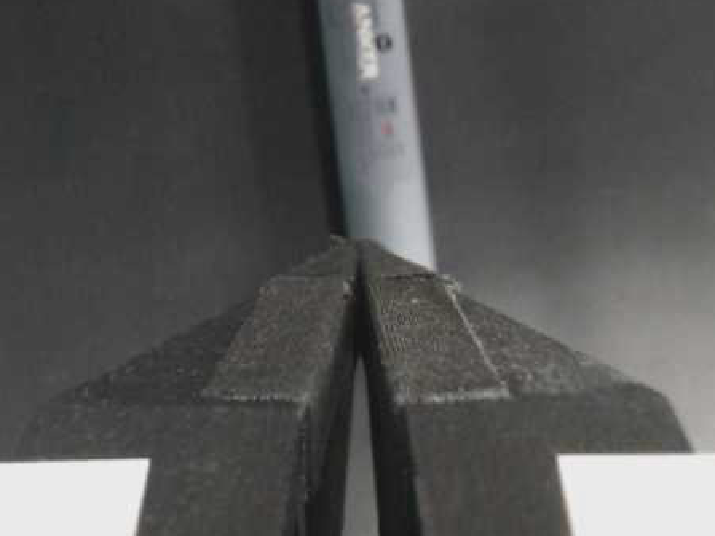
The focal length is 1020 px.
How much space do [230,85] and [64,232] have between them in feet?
0.192

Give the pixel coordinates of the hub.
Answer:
(379, 93)

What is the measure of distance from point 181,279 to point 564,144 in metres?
0.106

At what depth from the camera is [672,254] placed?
10.32 inches

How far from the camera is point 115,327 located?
0.266 m

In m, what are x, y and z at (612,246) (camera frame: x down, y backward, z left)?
(-0.006, -0.262, -0.066)

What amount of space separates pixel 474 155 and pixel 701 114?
6.0 cm

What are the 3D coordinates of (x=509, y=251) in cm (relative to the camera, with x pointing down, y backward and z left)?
(-0.4, -26.3, -4.0)

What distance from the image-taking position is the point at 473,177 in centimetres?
26.5

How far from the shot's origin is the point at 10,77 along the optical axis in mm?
270

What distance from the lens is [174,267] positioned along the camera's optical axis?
0.871 ft

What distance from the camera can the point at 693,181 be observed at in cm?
26.2

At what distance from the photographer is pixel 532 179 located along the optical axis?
26.4cm

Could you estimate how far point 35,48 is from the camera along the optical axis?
0.884ft
